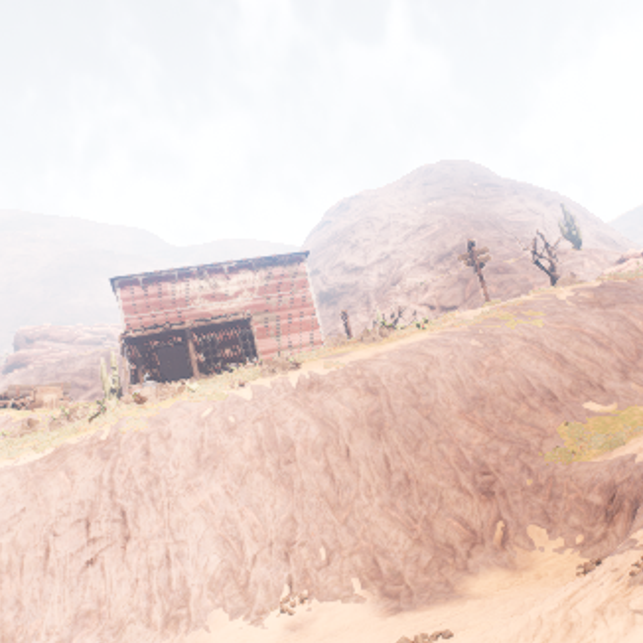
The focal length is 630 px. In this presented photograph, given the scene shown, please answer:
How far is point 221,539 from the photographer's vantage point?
1351 cm

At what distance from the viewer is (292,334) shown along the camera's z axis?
34097 millimetres

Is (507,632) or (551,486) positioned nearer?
(507,632)

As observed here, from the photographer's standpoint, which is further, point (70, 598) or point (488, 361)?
point (488, 361)

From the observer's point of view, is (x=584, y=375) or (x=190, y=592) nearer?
(x=190, y=592)

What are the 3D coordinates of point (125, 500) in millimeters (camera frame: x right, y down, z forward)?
(-4321, 3987, 14363)

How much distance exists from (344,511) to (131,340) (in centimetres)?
2152

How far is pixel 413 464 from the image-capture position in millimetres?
14311

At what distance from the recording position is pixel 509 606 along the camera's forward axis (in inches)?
362

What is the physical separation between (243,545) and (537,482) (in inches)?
247

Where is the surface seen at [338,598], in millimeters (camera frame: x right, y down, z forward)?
(340, 5117, 11653)

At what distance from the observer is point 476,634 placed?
7990 millimetres

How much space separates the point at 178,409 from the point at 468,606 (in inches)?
381

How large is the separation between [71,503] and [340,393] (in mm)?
6706

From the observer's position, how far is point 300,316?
113ft

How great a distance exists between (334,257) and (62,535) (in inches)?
2359

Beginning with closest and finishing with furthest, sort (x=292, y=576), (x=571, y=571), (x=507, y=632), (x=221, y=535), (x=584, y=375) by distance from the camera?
(x=507, y=632)
(x=571, y=571)
(x=292, y=576)
(x=221, y=535)
(x=584, y=375)

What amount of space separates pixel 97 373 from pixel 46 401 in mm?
37801

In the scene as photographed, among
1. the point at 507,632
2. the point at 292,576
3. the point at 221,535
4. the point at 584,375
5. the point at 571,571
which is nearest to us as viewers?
the point at 507,632

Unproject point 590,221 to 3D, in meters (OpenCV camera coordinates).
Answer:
(31.38, -11.47, 71.39)

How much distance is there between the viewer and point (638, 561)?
279 inches

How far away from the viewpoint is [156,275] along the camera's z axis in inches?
1320

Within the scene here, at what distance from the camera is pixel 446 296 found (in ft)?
159
